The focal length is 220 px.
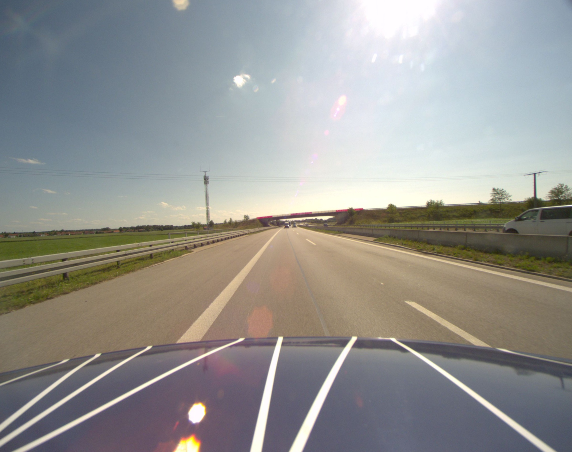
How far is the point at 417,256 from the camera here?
1017 cm

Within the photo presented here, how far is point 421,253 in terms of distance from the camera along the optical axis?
11.0m

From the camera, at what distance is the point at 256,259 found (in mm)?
10606

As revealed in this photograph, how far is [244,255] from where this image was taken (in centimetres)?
1219

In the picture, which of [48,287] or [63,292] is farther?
[48,287]

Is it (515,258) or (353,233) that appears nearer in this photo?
(515,258)

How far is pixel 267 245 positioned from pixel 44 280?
12.6 metres

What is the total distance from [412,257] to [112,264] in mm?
11927

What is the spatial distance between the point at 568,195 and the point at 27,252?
512 ft

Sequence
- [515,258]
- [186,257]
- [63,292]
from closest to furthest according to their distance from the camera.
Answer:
[63,292] < [515,258] < [186,257]

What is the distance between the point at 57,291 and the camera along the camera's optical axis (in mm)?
5245

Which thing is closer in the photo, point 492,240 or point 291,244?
point 492,240

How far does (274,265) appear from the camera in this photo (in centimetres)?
911

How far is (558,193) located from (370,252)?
115288 mm

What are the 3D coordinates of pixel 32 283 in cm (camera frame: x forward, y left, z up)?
(491, 589, -134)

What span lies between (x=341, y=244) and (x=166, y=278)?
12.5m

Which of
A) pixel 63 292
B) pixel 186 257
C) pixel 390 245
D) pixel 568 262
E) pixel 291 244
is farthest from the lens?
pixel 291 244

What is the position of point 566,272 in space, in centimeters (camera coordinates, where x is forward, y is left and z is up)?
(613, -765, -126)

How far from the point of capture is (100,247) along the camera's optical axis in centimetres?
4777

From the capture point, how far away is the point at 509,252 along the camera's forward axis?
8.19 meters

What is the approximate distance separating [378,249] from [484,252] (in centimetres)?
483

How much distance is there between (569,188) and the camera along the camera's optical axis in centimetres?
7854

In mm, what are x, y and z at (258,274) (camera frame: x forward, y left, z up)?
(7377, 939, -1636)
